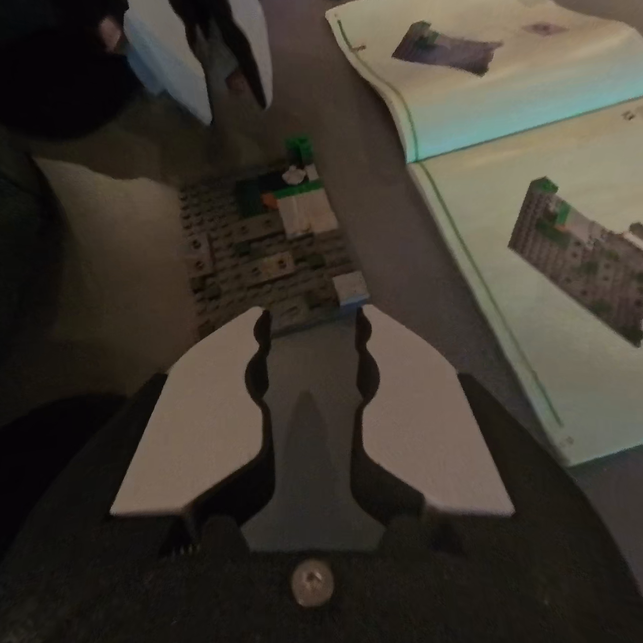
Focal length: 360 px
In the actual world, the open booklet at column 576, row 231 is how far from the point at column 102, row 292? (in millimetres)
about 291 mm

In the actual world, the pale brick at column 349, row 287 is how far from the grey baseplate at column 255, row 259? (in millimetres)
about 64 mm

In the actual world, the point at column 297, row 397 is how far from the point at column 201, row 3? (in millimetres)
about 243 mm

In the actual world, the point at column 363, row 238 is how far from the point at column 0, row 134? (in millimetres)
about 265 mm

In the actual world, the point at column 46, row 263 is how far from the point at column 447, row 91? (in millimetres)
about 289 mm

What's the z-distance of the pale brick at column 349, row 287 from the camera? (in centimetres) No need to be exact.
about 19 cm

